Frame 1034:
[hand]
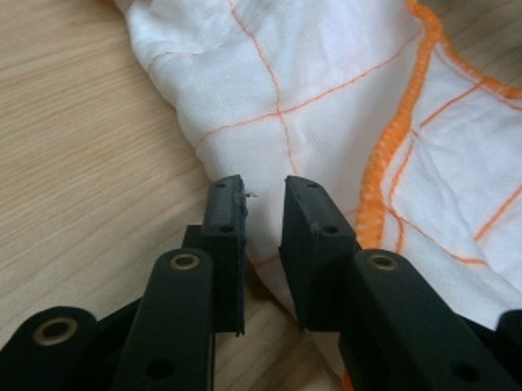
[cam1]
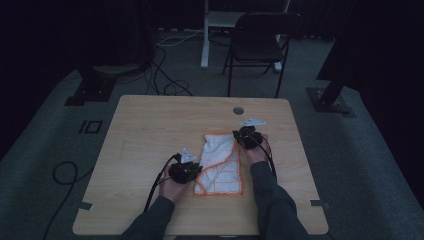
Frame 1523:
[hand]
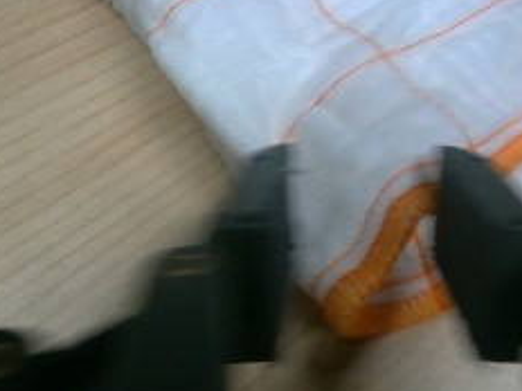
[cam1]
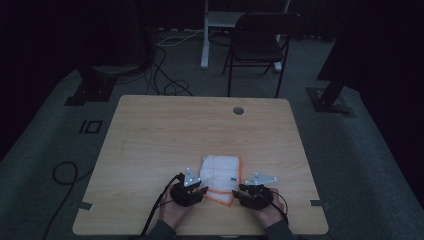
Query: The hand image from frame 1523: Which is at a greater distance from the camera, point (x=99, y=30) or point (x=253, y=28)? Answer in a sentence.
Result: The more distant is point (x=99, y=30).
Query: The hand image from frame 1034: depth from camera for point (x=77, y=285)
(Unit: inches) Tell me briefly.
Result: Estimated at 4.1 inches.
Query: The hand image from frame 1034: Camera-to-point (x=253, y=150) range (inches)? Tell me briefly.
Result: 4.6 inches, roughly.
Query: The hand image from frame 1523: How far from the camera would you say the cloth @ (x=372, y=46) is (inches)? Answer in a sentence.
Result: It's about 4.5 inches away.
